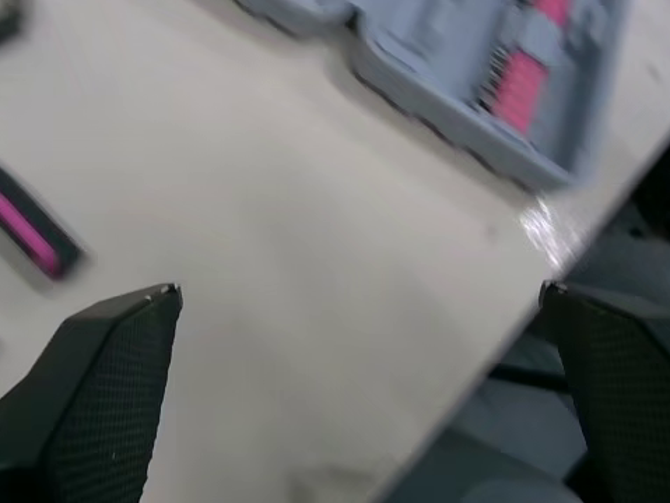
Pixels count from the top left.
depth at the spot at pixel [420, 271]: 21.9 centimetres
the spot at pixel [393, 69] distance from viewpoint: 22.9 centimetres
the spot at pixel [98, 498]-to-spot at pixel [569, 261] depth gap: 18.5 centimetres
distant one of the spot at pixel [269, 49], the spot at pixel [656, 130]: The spot at pixel [656, 130]
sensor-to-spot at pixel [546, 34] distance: 28.3 centimetres
